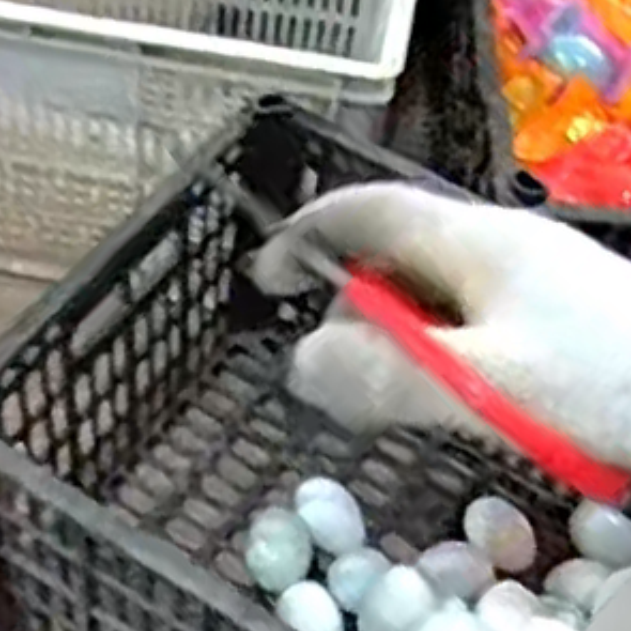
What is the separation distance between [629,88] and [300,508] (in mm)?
362

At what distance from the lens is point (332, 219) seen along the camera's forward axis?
399 millimetres

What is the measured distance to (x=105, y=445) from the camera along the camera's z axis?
84.9cm

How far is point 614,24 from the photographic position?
931 mm

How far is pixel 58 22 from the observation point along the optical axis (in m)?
0.799

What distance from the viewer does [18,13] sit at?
79.8 centimetres

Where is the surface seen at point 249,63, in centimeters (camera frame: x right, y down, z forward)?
(-4.1, -15.7, 79.4)

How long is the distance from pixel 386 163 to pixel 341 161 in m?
0.031

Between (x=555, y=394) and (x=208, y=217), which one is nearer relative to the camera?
(x=555, y=394)

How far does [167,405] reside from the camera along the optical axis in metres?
0.886

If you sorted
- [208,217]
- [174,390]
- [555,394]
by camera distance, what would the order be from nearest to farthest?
[555,394] < [208,217] < [174,390]

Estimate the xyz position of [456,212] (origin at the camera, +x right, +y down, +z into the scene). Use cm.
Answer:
(4.2, -3.1, 38.7)

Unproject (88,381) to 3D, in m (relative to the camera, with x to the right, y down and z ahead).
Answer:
(-0.134, 0.039, 0.760)

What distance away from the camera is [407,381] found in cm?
35.9

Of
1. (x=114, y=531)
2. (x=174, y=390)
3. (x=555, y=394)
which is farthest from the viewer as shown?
(x=174, y=390)

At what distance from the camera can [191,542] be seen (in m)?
0.861

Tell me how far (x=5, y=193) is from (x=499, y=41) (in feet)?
1.235

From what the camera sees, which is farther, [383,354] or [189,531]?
[189,531]

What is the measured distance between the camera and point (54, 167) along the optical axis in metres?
0.915

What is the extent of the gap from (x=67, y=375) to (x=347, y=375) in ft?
1.347

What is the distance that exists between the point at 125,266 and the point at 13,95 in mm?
196

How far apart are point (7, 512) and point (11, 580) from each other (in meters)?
0.080
